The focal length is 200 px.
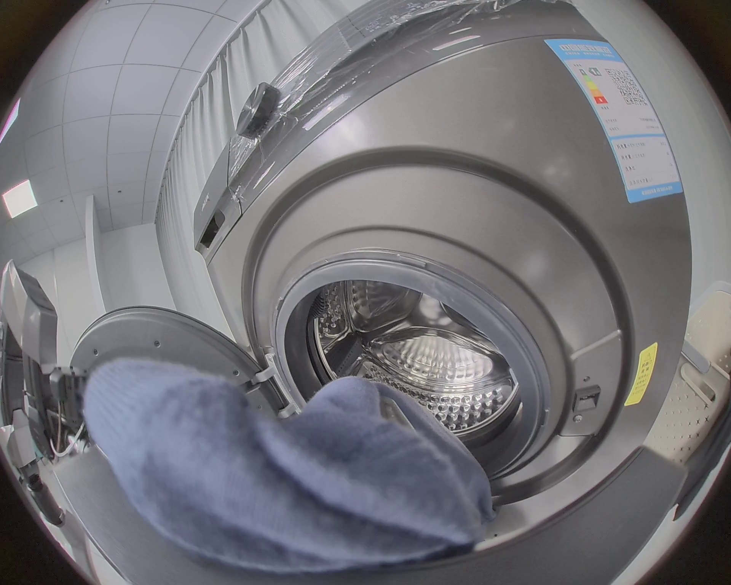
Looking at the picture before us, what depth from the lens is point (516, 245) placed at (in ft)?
0.320

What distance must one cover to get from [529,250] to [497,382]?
0.406 meters

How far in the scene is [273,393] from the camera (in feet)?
0.953

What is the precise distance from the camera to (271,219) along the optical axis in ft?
0.604

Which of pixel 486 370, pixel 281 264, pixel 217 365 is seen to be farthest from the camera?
pixel 486 370

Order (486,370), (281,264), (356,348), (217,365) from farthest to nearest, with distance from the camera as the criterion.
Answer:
(356,348), (486,370), (217,365), (281,264)

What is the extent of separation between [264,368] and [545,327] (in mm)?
371

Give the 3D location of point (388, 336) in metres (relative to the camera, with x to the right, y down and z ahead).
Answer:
(0.060, 0.119, 0.524)

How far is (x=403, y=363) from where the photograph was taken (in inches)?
19.16

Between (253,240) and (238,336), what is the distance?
213 millimetres

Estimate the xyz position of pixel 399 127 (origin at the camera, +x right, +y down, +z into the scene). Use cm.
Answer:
(2.1, -10.2, 10.0)

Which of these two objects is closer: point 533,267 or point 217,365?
point 533,267

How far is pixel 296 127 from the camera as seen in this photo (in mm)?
129

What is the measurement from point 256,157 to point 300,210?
0.255ft

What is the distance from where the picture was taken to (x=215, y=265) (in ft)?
0.946

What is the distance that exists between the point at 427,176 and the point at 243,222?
8.10 inches

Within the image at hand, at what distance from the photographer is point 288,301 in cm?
21.0

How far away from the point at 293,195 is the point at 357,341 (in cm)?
44.8

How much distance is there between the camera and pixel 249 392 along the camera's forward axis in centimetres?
25.8

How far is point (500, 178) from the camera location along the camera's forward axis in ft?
0.286

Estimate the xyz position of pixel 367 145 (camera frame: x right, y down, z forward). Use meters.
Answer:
(0.001, -0.098, 0.113)

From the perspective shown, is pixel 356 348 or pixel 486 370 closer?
pixel 486 370

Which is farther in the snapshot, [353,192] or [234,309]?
[234,309]
